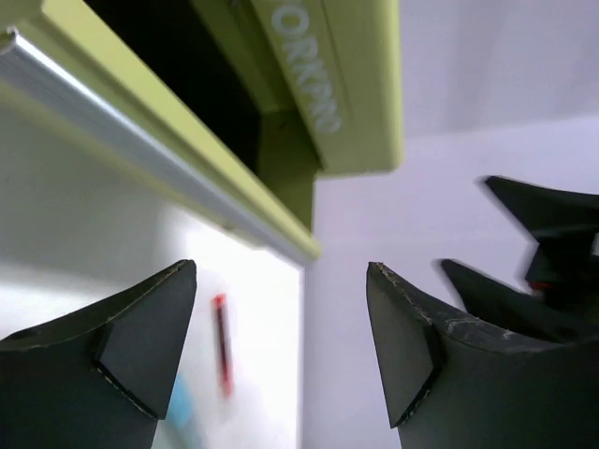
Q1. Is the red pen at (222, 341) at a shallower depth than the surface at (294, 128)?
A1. no

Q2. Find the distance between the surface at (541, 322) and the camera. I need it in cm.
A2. 21.9 cm

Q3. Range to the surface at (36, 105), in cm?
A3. 8.4 cm

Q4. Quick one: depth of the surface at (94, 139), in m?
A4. 0.099 m

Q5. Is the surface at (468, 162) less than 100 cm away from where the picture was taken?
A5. yes

